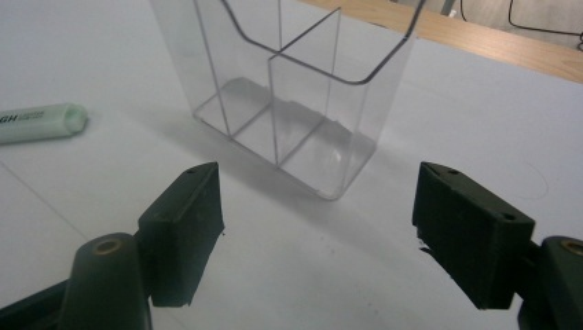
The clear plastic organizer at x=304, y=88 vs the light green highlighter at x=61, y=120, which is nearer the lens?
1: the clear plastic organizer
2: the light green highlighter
1: the clear plastic organizer
